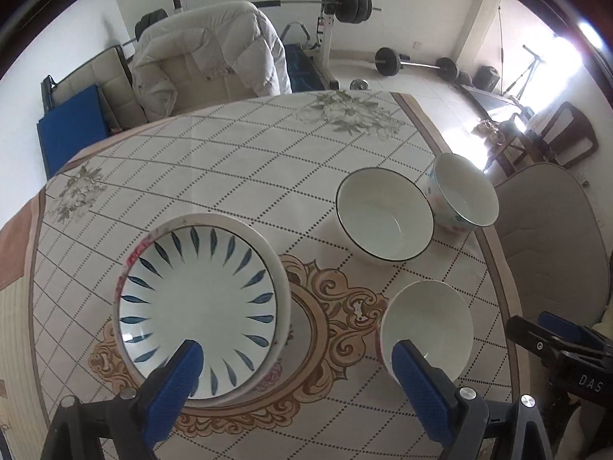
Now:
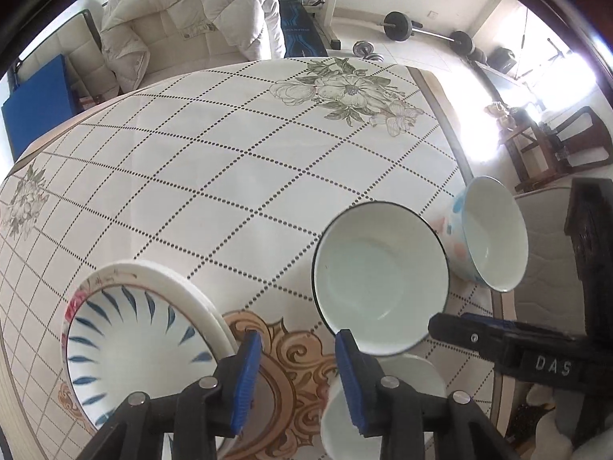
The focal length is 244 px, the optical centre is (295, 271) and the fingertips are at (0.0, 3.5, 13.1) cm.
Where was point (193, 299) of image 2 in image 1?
[254, 232]
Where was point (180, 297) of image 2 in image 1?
[244, 231]
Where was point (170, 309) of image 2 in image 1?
[231, 243]
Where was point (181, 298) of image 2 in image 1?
[244, 231]
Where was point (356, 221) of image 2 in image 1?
[358, 185]
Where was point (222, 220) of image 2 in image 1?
[266, 195]
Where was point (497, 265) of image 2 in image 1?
[476, 214]
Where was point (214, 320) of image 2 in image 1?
[269, 245]
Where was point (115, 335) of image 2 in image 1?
[173, 274]
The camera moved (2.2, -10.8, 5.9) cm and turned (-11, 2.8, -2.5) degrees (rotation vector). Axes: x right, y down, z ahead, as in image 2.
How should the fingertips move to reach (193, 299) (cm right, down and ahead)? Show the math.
Match in image 1: (254, 232)
Lens distortion: small
With the camera's turn undone = (254, 232) rotated by (11, -2.8, 2.5) degrees = (242, 179)
Parallax in y = 179 - 299 = -120 px
Pixels from centre = 179 - 271 = -92 px
Depth = (focal length · move down - pixels from centre · move ahead) / parallax = (244 · (-10.8) - (-92) · 5.9) / (-120) = (-2635.2 - (-542.8)) / (-120) = -2092.4 / (-120) = 17.4 cm
Right of the camera ≈ -7.9 cm
Down from the camera ≈ 2.1 cm
From the fingertips = (right, down, depth) - fingertips = (-7.9, 2.1, 17.4) - (0.0, 3.5, 13.1) = (-7.9, -1.4, 4.3) cm
Between the fingers? no
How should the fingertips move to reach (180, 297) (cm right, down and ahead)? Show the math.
Match in image 1: (244, 231)
Lens distortion: small
With the camera's turn undone = (244, 231) rotated by (11, -2.8, 2.5) degrees = (231, 177)
Parallax in y = 177 - 297 = -120 px
Pixels from centre = 177 - 271 = -94 px
Depth = (focal length · move down - pixels from centre · move ahead) / parallax = (244 · (-10.8) - (-94) · 5.9) / (-120) = (-2635.2 - (-554.6)) / (-120) = -2080.6 / (-120) = 17.3 cm
Right of the camera ≈ -8.9 cm
Down from the camera ≈ 2.0 cm
From the fingertips = (right, down, depth) - fingertips = (-8.9, 2.0, 17.3) - (0.0, 3.5, 13.1) = (-8.9, -1.5, 4.2) cm
Between the fingers? no
